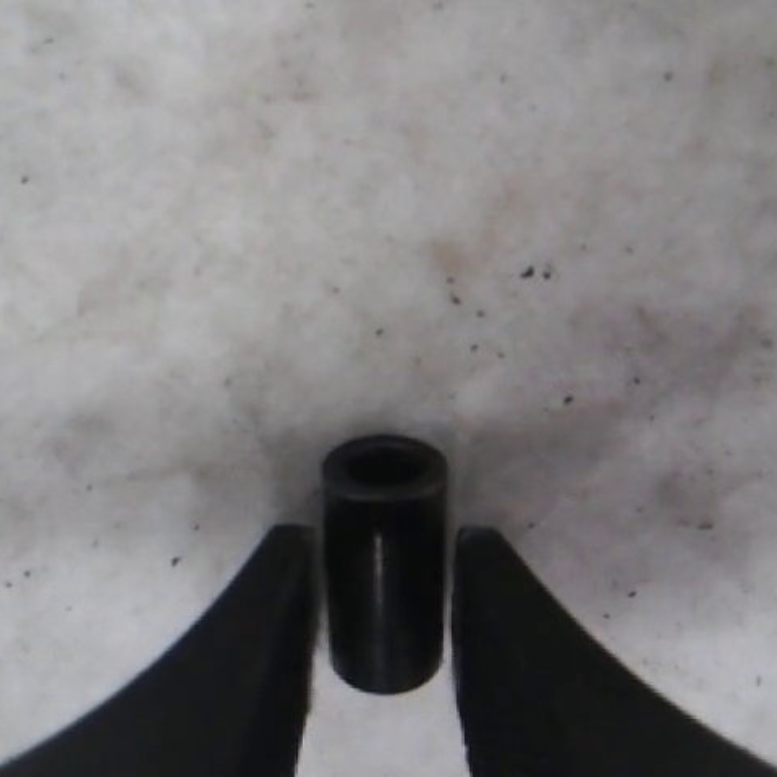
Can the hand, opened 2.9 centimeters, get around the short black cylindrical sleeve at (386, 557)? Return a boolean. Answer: true
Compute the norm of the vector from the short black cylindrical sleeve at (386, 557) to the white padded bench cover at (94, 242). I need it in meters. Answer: The distance is about 0.057 meters.
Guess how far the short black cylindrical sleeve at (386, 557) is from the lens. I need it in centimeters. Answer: Maybe 10.6 centimeters.
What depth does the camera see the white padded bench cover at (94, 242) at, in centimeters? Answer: The depth is 10.5 centimeters.
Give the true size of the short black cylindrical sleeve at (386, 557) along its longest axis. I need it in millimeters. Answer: Around 36 millimeters, longest side.
